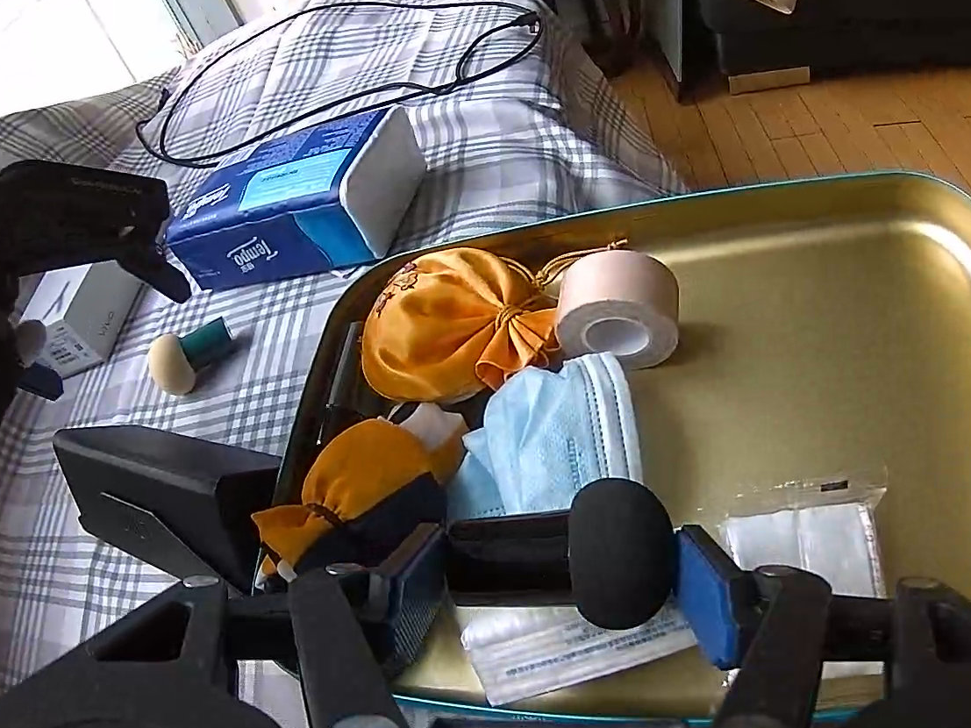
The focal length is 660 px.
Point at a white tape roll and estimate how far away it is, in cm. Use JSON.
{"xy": [616, 307], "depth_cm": 23.8}
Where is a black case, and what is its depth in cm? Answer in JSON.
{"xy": [167, 497], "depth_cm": 24.5}
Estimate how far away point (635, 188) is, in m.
0.416
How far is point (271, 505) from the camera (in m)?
0.251
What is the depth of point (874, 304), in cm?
24.8
